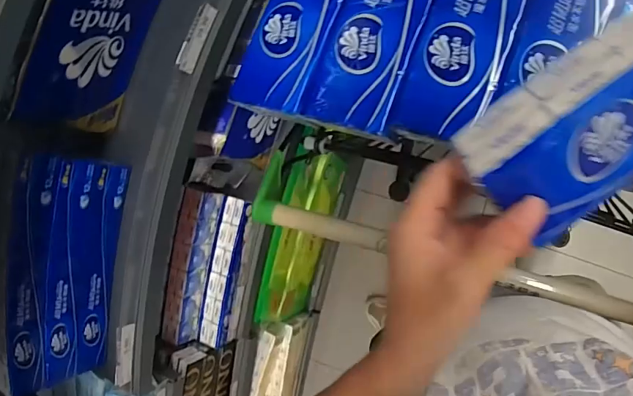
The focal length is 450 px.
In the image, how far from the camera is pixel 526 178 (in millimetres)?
211

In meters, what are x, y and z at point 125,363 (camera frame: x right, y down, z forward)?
(-0.317, 0.230, 0.633)

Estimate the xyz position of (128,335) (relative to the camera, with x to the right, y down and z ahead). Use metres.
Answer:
(-0.299, 0.183, 0.626)

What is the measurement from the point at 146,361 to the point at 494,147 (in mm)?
640

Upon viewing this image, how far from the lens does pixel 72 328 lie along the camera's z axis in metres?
0.580

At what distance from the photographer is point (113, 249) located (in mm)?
658

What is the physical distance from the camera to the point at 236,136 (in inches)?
32.41

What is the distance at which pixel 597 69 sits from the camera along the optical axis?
195 mm

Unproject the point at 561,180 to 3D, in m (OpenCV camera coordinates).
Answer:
(0.126, -0.013, 0.212)

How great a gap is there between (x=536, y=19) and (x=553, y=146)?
167 mm

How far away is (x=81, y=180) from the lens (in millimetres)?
560

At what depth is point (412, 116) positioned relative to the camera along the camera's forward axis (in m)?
0.345

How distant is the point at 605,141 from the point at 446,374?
212 mm

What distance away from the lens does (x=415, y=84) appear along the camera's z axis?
0.344 m

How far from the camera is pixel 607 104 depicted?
18.8 centimetres
